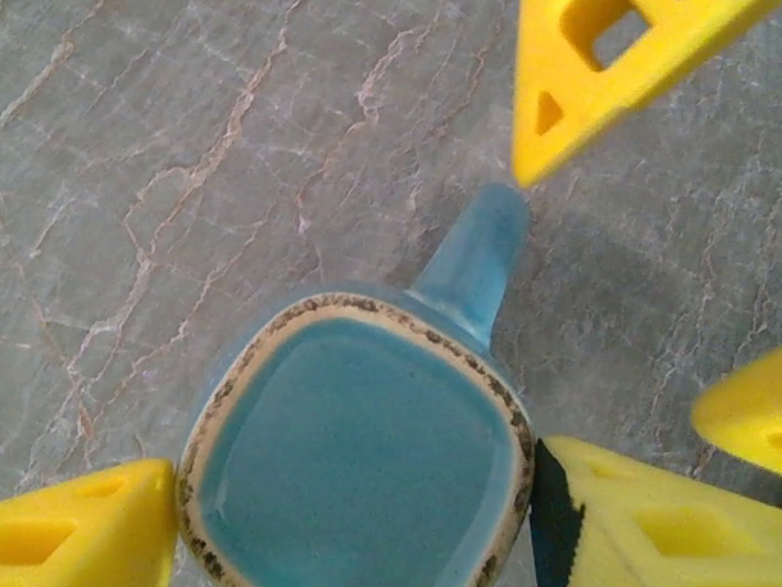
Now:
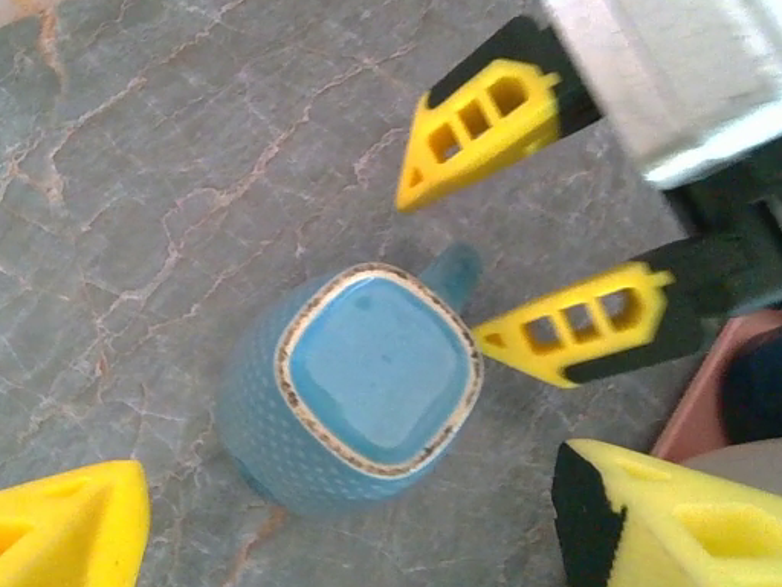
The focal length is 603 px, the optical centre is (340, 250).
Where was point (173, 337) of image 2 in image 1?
[162, 369]
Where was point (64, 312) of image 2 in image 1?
[28, 363]
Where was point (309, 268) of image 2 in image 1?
[319, 246]
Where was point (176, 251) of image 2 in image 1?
[147, 259]
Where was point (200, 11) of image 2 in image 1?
out of view
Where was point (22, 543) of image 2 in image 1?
on the gripper
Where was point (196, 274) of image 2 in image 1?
[177, 283]
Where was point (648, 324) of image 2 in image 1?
moved
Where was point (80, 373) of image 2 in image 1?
[60, 436]
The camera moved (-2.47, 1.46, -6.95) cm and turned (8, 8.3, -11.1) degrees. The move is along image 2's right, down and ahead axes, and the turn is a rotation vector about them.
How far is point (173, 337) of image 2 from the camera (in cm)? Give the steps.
In image 1: (162, 369)
Lens distortion: small
Corrected for the turn = (162, 369) rotated by (-8, -8.3, 11.1) degrees = (23, 419)
Disparity in x = 23 - 173 = -150 px
Pixels from centre = 23 - 340 = -317 px
Depth = (focal length · move right - pixels from centre · move ahead) / disparity = (603 · (-2.47) - (-317) · (-6.95)) / (-150) = (-1489.41 - 2203.15) / (-150) = -3692.56 / (-150) = 24.6 cm
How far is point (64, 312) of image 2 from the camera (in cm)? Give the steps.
In image 1: (28, 363)
Lens distortion: small
Corrected for the turn = (28, 363) rotated by (-8, -8.3, 11.1) degrees = (-132, 388)
Disparity in x = -132 - 64 = -196 px
Pixels from centre = -132 - 340 = -472 px
Depth = (focal length · move right - pixels from centre · move ahead) / disparity = (603 · (-2.47) - (-472) · (-6.95)) / (-196) = (-1489.41 - 3280.4) / (-196) = -4769.81 / (-196) = 24.3 cm
